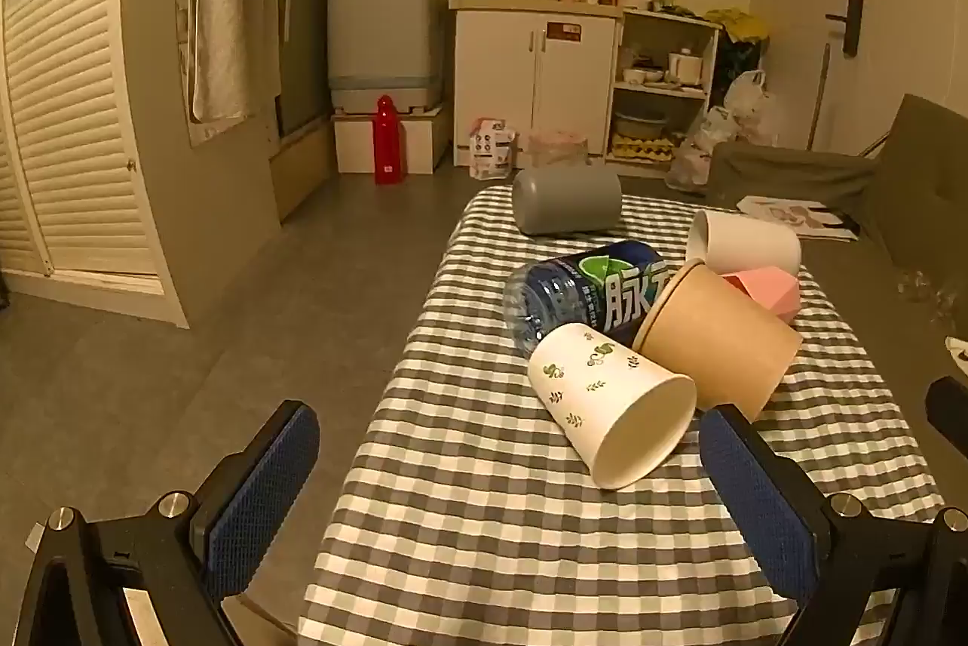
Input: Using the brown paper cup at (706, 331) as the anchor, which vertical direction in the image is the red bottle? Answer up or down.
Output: Up.
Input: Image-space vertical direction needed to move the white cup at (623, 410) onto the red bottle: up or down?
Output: Up.
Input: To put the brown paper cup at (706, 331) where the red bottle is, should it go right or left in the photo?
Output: Left.
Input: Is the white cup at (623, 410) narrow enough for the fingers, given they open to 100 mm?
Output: Yep.
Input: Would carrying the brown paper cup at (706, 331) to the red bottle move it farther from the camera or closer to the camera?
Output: Farther.
